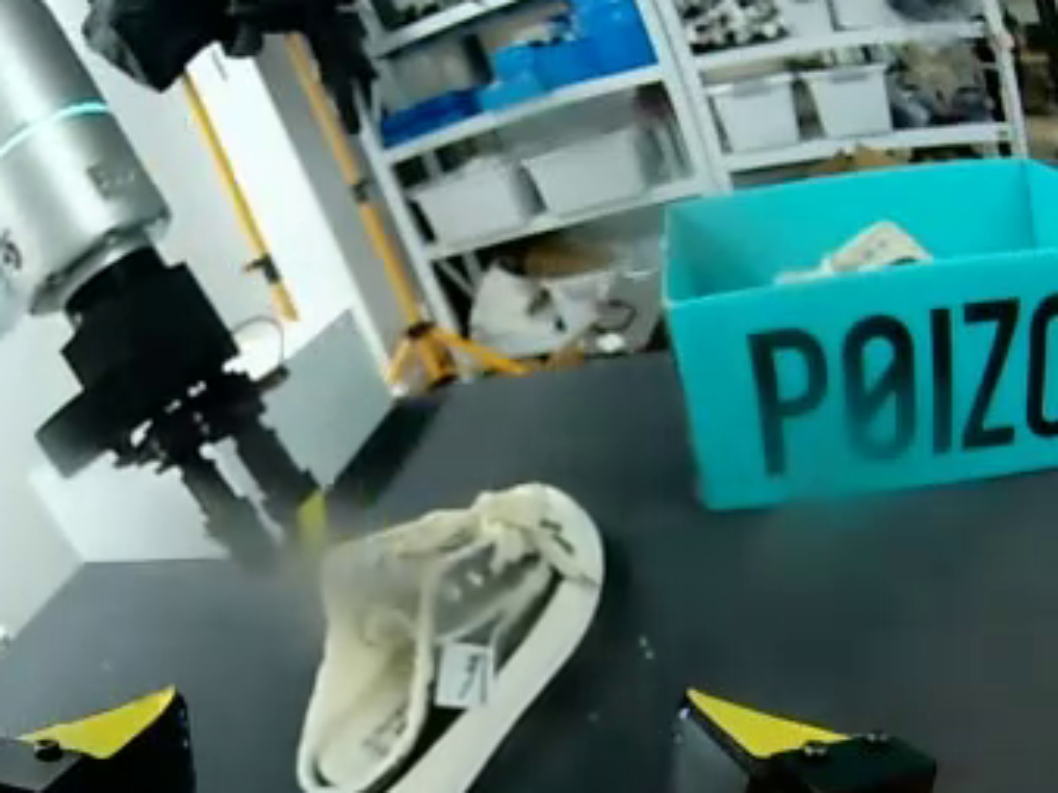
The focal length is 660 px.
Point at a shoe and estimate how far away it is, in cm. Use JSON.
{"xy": [450, 625], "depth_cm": 33.6}
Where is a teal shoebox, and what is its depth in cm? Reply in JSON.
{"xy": [934, 376], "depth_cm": 31.8}
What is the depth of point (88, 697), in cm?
52.7
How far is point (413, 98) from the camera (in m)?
2.380
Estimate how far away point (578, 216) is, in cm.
217.0
